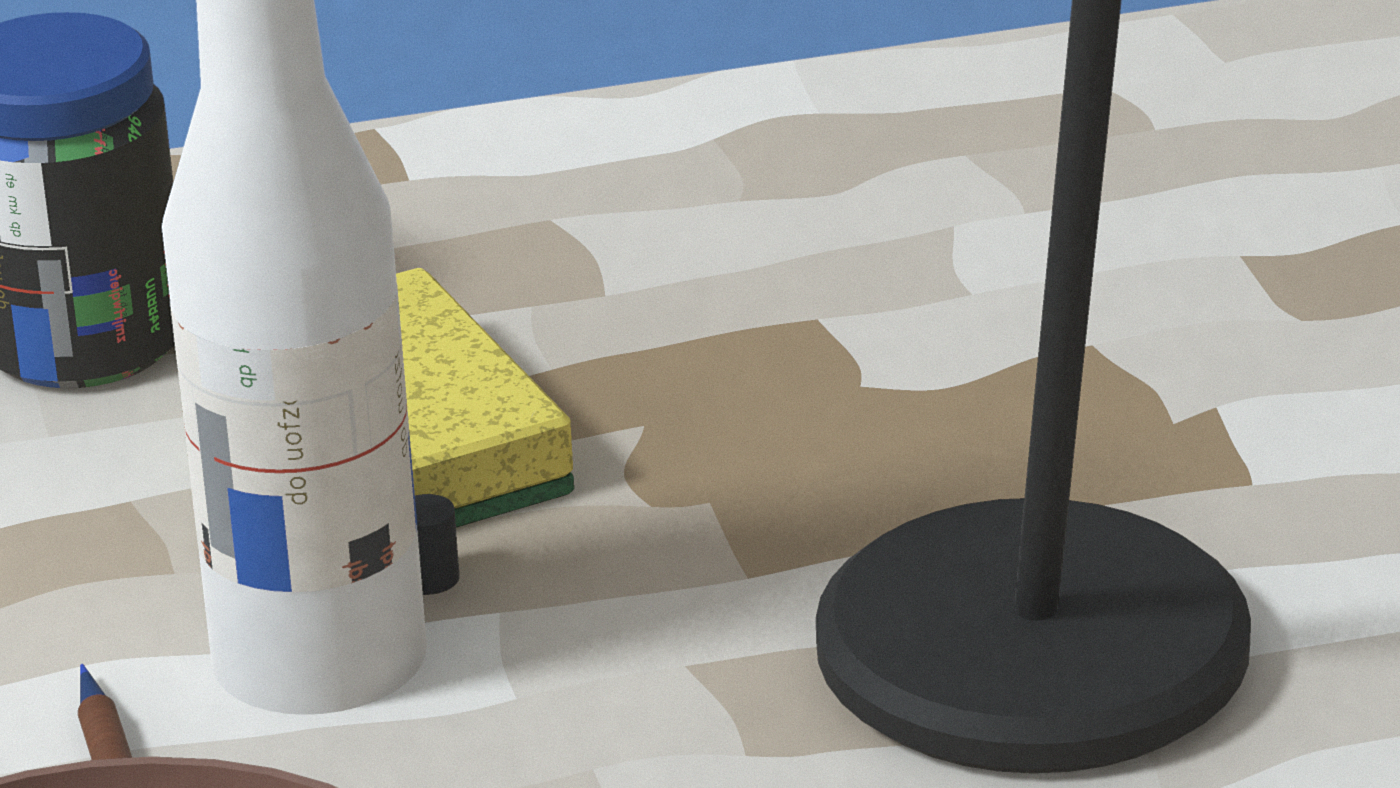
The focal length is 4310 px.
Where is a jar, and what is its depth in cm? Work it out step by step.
Pixel: (81, 202)
Opposite edges: (87, 13), (87, 386)
Apparent size = 386 - 13 = 373 px
True size ≈ 11.5 cm
Depth = focal length * true size / apparent size = 4310 * 11.5 / 373 = 132.9 cm
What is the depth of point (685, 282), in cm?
138.0
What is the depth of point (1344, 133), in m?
1.45
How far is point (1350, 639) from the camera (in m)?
1.19
